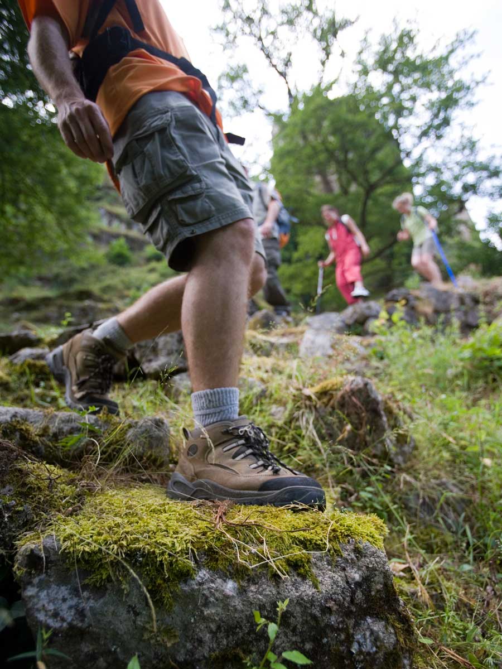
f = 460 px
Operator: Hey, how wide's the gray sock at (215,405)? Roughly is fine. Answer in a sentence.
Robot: I'd put it at 9 cm.
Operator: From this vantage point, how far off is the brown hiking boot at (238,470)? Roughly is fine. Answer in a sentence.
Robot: It's 84 cm away.
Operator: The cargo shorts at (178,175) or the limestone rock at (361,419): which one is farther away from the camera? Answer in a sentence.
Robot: I'd go with the limestone rock.
